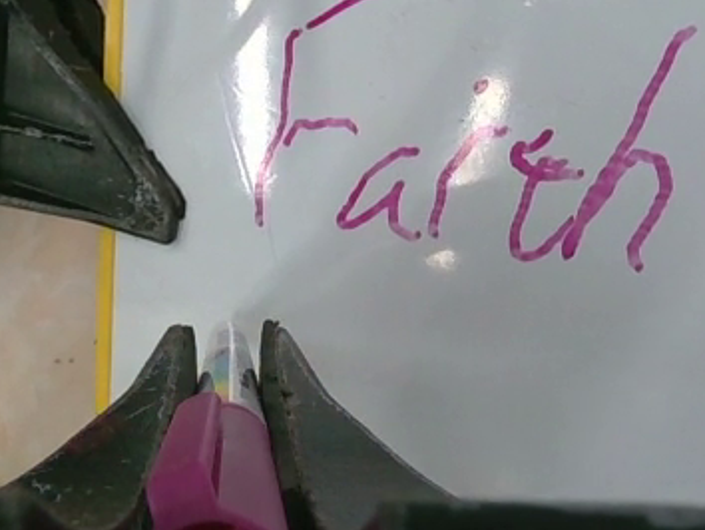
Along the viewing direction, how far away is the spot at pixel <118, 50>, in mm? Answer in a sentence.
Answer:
That's 220 mm.
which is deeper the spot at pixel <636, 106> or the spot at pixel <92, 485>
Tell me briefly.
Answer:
Looks like the spot at pixel <636, 106>.
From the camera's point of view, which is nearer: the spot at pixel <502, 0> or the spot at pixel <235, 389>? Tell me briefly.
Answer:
The spot at pixel <235, 389>, by the look of it.
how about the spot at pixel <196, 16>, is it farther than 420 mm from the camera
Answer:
No
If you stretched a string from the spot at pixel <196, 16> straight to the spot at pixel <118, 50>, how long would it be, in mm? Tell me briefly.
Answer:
29 mm or so.
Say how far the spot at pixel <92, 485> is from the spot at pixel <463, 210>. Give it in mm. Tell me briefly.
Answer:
roughly 130 mm
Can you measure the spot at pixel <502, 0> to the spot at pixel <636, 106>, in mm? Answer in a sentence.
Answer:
It comes to 37 mm.
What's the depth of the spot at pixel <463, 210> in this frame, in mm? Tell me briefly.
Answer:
191 mm.
